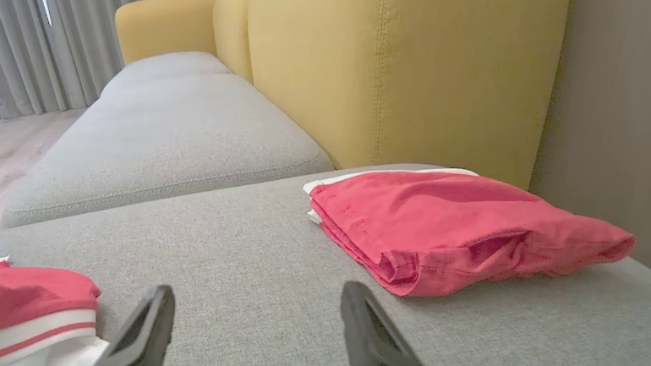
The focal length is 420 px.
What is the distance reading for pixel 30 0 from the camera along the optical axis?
9.966ft

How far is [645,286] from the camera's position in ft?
1.003

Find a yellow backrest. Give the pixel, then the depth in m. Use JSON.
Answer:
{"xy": [404, 35], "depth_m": 0.612}

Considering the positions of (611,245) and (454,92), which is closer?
(611,245)

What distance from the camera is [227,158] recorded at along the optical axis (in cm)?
66.6

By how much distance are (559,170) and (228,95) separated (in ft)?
2.414

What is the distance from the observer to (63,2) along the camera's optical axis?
3.118 meters

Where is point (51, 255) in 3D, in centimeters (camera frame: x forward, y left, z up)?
(32.3, 23.6, -5.9)

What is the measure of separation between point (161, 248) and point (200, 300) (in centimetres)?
8.8

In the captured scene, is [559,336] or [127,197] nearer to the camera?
[559,336]

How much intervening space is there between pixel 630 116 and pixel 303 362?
1.960 feet

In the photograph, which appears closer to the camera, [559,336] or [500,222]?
[559,336]

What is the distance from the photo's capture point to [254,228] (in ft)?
1.195

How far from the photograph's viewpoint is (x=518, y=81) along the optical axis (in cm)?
68.0

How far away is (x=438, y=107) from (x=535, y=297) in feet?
1.357

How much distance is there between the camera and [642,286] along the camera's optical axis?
305 mm

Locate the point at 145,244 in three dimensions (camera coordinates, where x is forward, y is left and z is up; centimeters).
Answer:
(33.7, 15.4, -5.1)

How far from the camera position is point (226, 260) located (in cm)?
31.3
